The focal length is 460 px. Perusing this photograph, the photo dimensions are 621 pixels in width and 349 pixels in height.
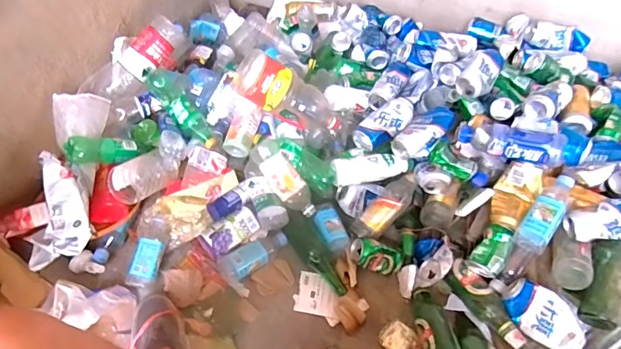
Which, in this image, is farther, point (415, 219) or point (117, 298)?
point (415, 219)

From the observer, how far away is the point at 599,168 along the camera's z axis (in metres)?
1.033

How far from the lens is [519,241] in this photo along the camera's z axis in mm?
995

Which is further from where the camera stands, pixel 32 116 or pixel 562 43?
pixel 562 43

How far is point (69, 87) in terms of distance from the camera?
1083 millimetres

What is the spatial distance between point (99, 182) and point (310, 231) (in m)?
0.503

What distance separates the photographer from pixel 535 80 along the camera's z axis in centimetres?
121.8

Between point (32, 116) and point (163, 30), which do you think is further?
point (163, 30)

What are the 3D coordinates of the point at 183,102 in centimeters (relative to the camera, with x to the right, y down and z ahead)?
(-30.8, -17.3, 107.6)

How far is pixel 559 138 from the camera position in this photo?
100.3cm

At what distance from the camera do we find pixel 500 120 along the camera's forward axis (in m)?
1.134

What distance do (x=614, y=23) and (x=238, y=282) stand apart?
1188 millimetres

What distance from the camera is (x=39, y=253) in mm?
924

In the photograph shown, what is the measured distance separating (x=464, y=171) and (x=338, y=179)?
10.86 inches

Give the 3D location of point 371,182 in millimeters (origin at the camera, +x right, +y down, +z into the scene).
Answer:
(141, 20, 1080)

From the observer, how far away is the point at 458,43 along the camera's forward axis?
129.4cm

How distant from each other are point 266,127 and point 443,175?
0.450 m

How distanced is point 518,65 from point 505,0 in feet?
0.638

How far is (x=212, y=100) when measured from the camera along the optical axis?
113.4cm

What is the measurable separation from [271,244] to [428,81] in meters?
0.603

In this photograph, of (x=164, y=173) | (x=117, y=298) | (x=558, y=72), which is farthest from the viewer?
(x=558, y=72)

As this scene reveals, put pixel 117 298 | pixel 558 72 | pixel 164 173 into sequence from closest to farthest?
pixel 117 298
pixel 164 173
pixel 558 72

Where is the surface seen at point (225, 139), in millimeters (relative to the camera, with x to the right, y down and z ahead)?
(-215, -88, 1128)
